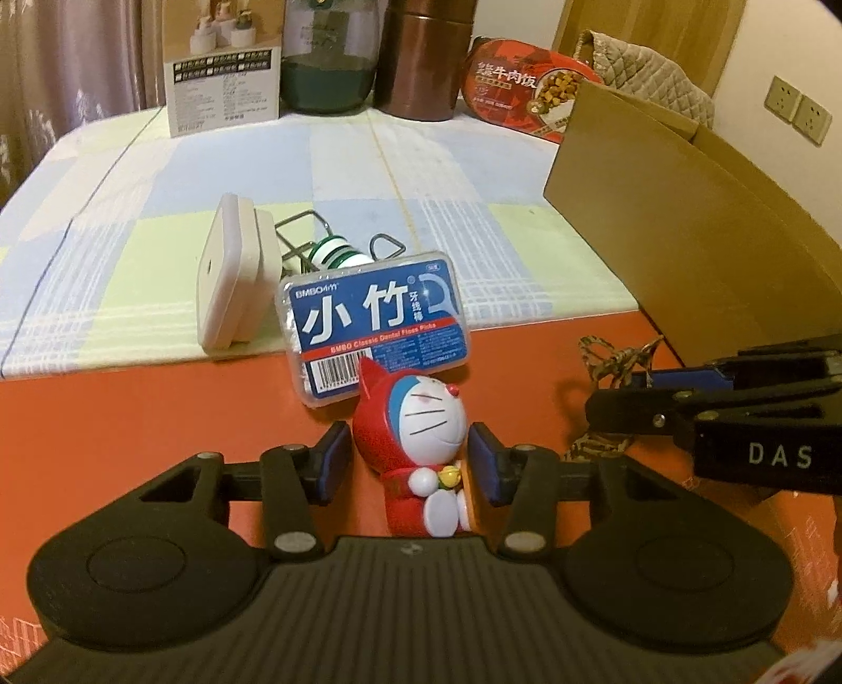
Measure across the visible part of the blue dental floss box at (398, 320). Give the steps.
Real size: about 8.2 cm
Edges: (286, 346), (461, 306)
Size in pixels = sqrt((461 - 286)^2 + (346 - 306)^2) = 180 px
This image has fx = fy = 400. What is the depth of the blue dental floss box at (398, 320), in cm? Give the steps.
Depth = focal length * real size / size in pixels = 400 * 8.2 / 180 = 18.2 cm
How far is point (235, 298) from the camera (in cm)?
15.8
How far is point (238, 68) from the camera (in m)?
0.32
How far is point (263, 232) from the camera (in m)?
0.17
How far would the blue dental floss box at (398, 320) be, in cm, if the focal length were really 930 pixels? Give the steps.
Depth = focal length * real size / size in pixels = 930 * 8.2 / 180 = 42.4 cm
